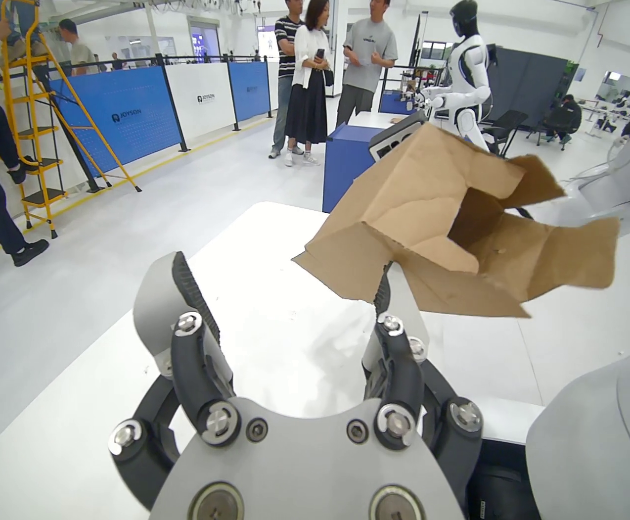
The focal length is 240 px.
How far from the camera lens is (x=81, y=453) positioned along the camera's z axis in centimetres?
26.8

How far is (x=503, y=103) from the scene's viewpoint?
4.366 meters

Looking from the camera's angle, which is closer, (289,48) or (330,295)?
(330,295)

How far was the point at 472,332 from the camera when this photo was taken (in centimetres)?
123.6

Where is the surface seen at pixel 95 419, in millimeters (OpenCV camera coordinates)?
(-320, 233, 303)

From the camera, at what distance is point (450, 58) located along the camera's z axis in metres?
1.857

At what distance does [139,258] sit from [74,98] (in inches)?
65.39

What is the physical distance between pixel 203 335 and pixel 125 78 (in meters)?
3.590

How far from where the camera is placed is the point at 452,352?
114.4 cm

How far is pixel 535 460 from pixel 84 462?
24.26 inches

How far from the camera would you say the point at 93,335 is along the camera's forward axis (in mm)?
1102

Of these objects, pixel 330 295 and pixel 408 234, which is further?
pixel 330 295

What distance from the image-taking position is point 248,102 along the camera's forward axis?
4264 millimetres

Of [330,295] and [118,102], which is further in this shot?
[118,102]

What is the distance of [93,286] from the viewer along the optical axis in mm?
1349

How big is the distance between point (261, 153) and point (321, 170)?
1.025m

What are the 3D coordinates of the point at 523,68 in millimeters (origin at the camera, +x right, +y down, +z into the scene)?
(3799, -3478, 4058)

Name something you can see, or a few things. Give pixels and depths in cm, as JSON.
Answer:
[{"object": "carton", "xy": [433, 232], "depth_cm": 12.4}]
